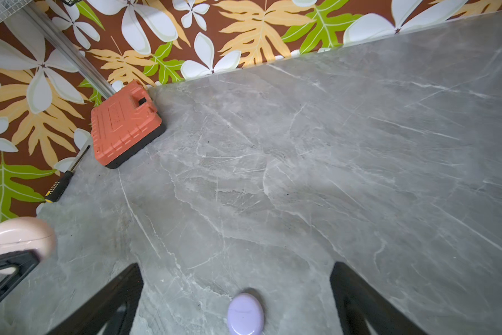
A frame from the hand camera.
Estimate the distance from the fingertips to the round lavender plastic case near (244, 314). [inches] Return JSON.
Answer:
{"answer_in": 7.7}
